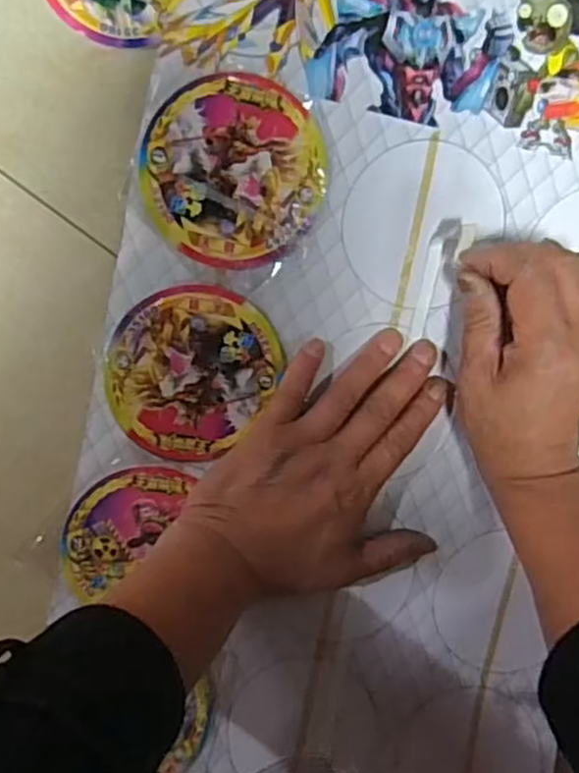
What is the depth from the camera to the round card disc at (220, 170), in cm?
38.0
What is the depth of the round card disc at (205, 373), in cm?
39.9
